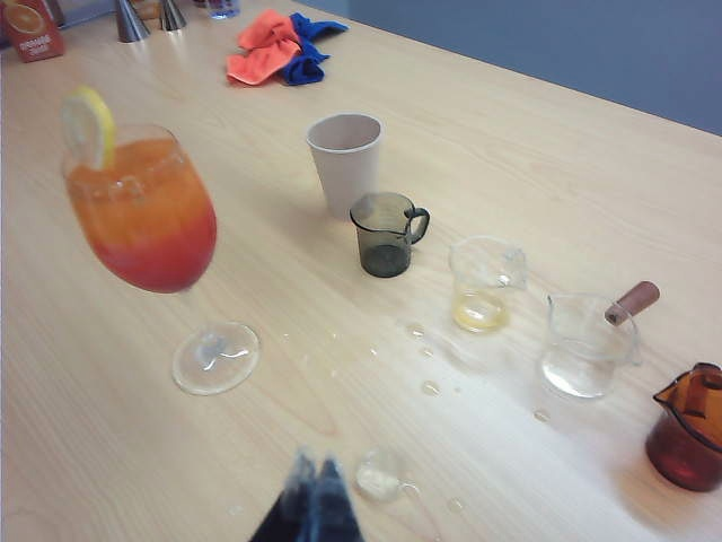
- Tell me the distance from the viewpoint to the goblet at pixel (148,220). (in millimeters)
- 292 millimeters.
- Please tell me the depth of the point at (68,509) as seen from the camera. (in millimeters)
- 354 millimeters.
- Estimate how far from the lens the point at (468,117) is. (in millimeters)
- 688 millimeters.
